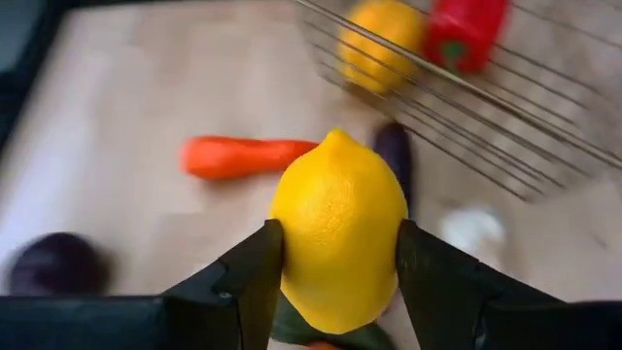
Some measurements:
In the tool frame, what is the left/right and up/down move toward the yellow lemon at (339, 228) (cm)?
Left: 0.2 cm, up: 0.7 cm
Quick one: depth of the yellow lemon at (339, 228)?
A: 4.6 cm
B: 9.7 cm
B
